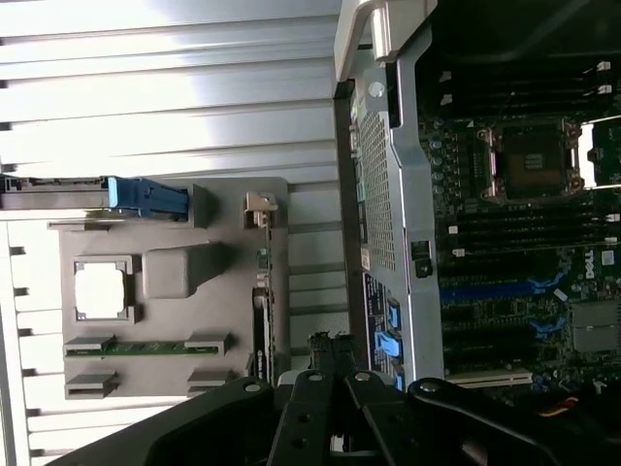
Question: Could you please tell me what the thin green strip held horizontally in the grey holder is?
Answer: A memory stick

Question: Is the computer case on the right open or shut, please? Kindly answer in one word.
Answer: Open

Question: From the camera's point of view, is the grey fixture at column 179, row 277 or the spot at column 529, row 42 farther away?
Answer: the spot at column 529, row 42

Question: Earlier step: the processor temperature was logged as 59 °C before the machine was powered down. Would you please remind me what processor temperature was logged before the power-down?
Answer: The logged processor temperature was 59 °C.

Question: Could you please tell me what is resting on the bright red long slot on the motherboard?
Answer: The motherboard has no bright red long slot; the brightly coloured one is blue.

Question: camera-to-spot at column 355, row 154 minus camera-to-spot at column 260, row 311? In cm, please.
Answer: about 4.7 centimetres

